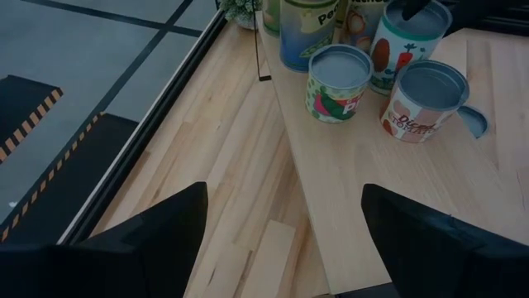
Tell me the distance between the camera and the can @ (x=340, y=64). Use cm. 28.0 cm
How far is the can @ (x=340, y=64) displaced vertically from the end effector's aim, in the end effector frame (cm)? Up 4.5 cm
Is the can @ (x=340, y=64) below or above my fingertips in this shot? Above
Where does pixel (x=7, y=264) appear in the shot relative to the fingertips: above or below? Below
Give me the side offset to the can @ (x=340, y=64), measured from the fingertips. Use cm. Right 6.7 cm
